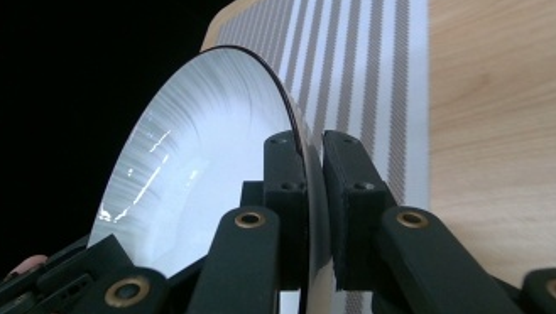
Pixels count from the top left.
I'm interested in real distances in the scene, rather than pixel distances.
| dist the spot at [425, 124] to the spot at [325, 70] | 11.5cm. |
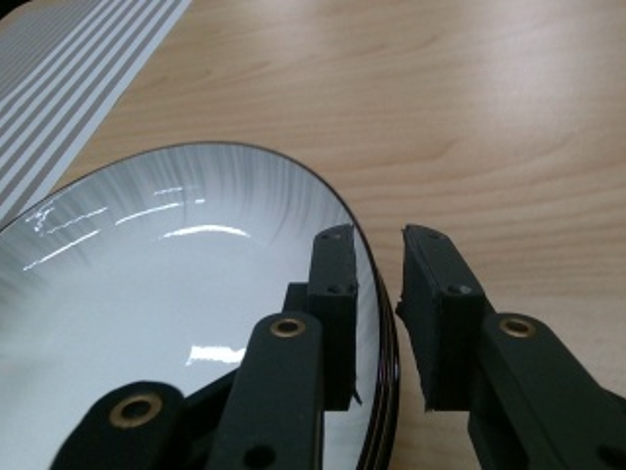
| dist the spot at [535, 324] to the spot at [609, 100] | 17.5cm. |
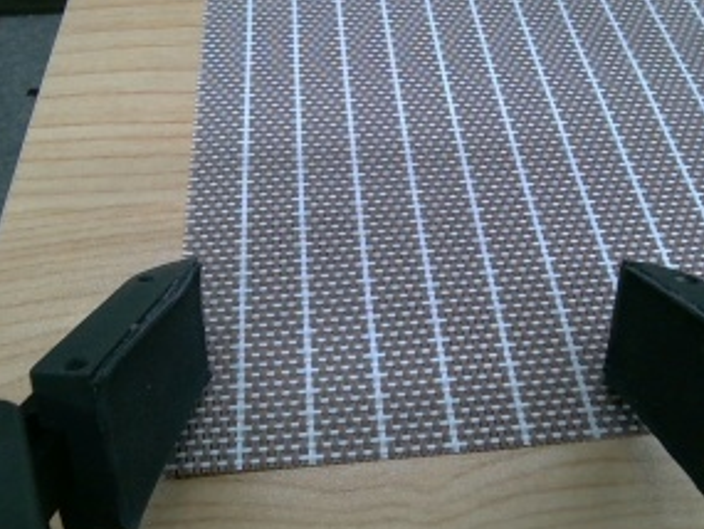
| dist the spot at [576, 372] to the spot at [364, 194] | 5.8cm. |
